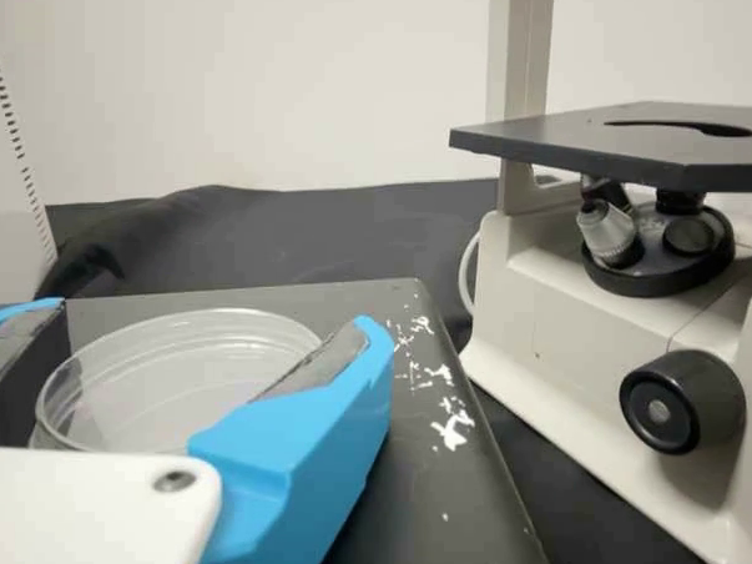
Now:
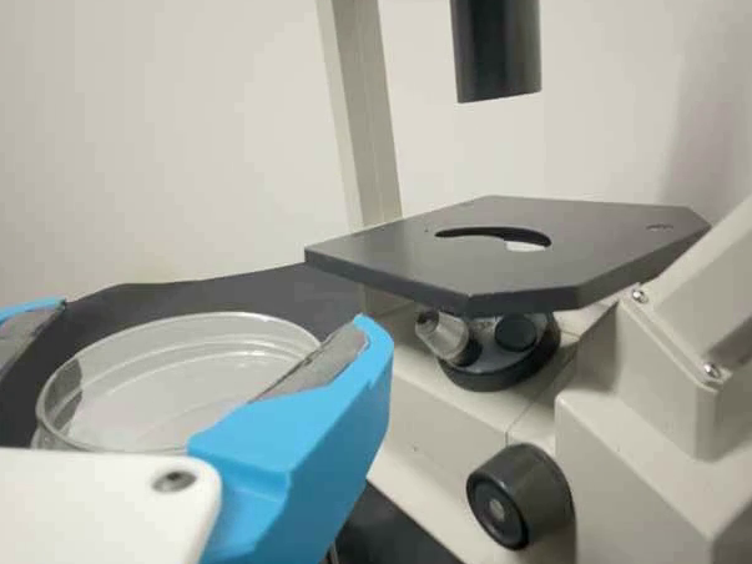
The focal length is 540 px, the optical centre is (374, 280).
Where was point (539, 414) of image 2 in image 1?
[710, 323]
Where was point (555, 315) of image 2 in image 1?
[733, 225]
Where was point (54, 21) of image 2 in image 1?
out of view
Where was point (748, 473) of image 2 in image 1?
out of view
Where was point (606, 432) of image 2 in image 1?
out of view
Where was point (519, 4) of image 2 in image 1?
out of view
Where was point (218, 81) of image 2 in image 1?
out of view
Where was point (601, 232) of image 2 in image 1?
out of view
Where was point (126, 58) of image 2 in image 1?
out of view
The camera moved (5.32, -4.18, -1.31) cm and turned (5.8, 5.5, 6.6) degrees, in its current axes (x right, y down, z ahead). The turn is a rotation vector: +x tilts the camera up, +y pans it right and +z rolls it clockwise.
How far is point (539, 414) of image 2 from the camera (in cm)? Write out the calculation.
Match in image 1: (710, 323)
Lens distortion: small
Without the rotation = (710, 323) rotated by (-5.8, -5.5, -6.6) degrees = (650, 340)
Disparity in x = 650 - 539 = 111 px
Pixels from centre = 650 - 374 = 276 px
Depth = (focal length * move right - pixels from centre * move ahead) / disparity = (540 * 5.32 - 276 * (-1.31)) / 111 = (2872.8 - (-361.56)) / 111 = 3234.36 / 111 = 29.1 cm
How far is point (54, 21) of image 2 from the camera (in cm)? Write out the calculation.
Match in image 1: out of view, so can't triangulate
Depth ~ 96.3 cm
